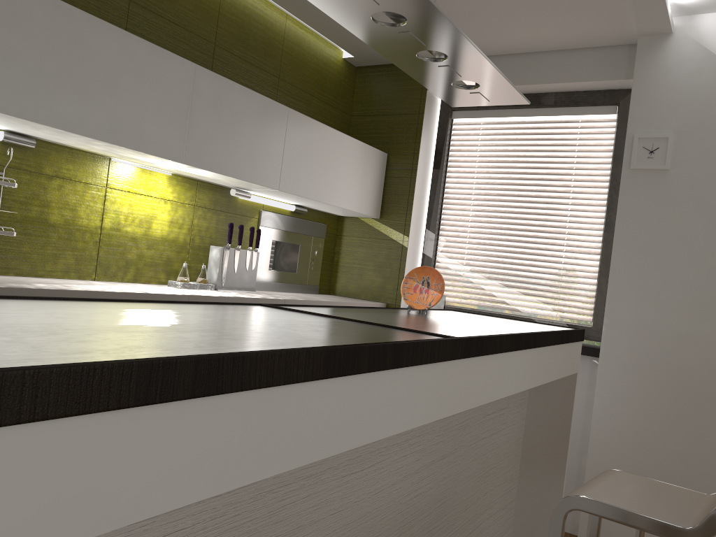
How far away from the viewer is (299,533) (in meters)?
1.40

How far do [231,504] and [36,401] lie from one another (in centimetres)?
67

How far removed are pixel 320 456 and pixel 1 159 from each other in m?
1.94

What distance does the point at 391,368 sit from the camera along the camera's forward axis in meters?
1.24

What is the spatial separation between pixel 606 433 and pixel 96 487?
119 inches

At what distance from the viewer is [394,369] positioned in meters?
1.26

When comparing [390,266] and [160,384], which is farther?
[390,266]

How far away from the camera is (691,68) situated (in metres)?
3.10

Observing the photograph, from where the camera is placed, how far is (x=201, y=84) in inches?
106

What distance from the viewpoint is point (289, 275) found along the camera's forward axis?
12.7 ft

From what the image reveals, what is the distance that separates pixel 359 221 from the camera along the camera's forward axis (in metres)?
4.19

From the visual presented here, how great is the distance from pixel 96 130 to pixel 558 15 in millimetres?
2265

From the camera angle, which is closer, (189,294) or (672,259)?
(189,294)

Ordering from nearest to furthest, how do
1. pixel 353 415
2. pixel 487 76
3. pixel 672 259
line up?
pixel 353 415, pixel 487 76, pixel 672 259

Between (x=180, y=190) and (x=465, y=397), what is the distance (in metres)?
1.99

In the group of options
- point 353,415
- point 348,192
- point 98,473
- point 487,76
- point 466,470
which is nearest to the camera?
point 98,473

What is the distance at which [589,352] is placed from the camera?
131 inches

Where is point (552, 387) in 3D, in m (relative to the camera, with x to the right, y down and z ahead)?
(0.89, 0.54, 2.82)

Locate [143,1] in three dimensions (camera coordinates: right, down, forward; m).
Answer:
(-0.96, -1.20, 2.78)

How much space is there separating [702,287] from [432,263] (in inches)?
62.7

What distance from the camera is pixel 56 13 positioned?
2107mm

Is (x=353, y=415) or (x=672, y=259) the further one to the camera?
(x=672, y=259)

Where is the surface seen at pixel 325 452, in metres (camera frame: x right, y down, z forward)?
(-0.06, 0.32, 1.07)
